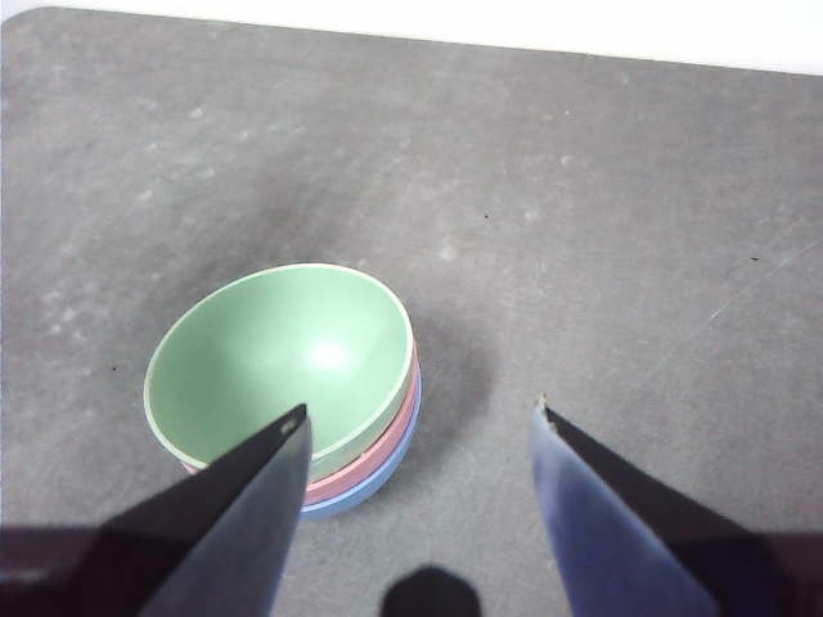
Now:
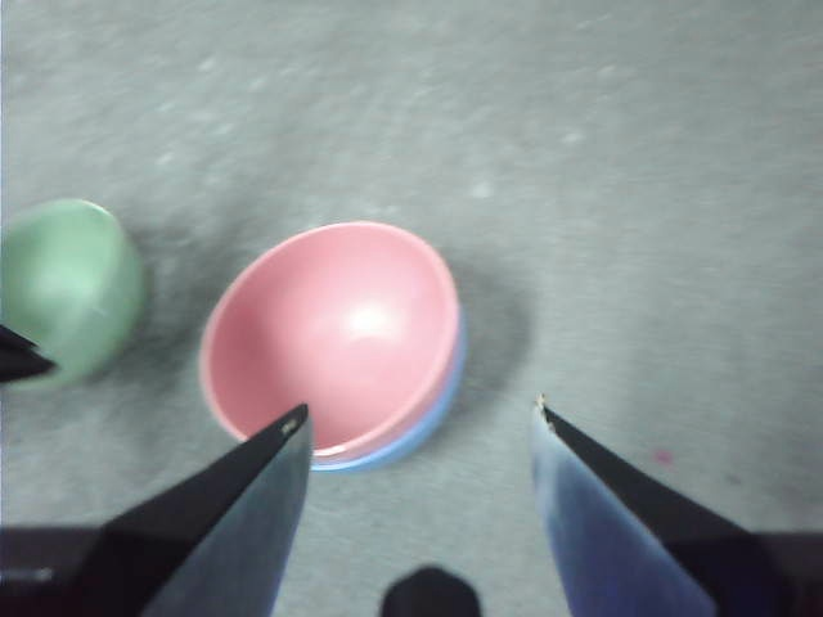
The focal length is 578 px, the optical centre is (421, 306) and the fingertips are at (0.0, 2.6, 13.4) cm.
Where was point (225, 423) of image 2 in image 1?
[176, 454]
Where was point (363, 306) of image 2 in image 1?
[323, 340]
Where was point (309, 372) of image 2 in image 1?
[262, 401]
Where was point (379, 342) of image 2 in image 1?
[337, 375]
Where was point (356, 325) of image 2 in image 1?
[315, 358]
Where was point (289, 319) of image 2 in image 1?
[248, 348]
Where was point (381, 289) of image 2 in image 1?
[342, 326]
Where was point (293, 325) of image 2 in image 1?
[251, 355]
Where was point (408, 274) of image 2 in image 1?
[370, 313]
